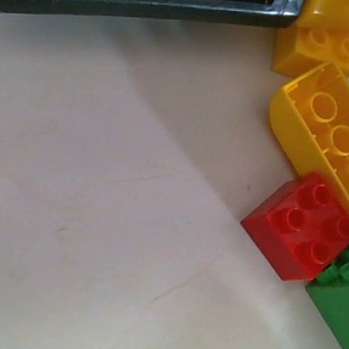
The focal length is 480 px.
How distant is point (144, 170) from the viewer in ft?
0.640

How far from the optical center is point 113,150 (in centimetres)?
19.2

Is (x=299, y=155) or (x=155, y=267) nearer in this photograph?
(x=155, y=267)

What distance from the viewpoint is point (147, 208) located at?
0.192m

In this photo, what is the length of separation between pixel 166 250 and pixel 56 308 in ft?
0.161

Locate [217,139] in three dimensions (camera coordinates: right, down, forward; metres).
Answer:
(0.018, -0.015, 0.211)

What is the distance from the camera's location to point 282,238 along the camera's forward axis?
7.42 inches

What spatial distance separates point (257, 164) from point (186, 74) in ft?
0.163

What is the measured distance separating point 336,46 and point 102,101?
0.340 feet

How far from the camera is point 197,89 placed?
0.213 metres

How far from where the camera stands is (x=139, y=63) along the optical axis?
0.675ft

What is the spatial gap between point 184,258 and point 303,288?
0.056 meters

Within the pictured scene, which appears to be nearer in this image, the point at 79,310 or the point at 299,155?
the point at 79,310

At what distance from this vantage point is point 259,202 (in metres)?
0.211

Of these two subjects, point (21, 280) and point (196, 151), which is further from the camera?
point (196, 151)

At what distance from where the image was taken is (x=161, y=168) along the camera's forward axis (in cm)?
19.8

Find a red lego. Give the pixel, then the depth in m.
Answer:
[299, 224], 0.191 m

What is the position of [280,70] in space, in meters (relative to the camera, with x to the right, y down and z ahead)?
(0.047, -0.047, 0.227)
